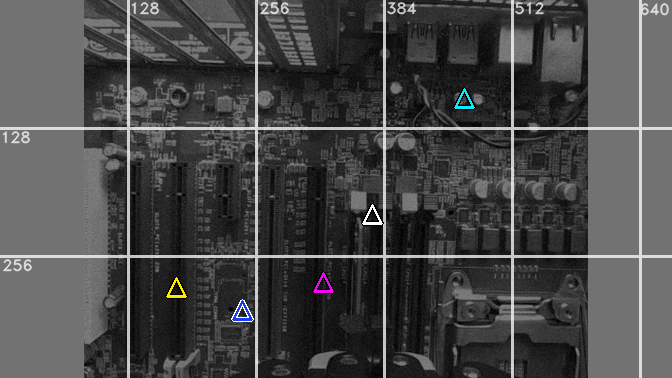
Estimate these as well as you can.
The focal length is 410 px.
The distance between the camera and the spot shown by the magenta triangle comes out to 19.1 centimeters.
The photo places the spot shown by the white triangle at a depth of 18.8 centimeters.
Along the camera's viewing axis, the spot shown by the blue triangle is 19.6 centimeters out.
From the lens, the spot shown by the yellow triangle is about 18.8 centimeters away.
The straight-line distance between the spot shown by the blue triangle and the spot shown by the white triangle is 7.7 centimeters.
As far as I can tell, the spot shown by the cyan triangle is 17.6 centimeters from the camera.
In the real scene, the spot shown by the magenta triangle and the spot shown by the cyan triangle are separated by 10.5 centimeters, point to point.
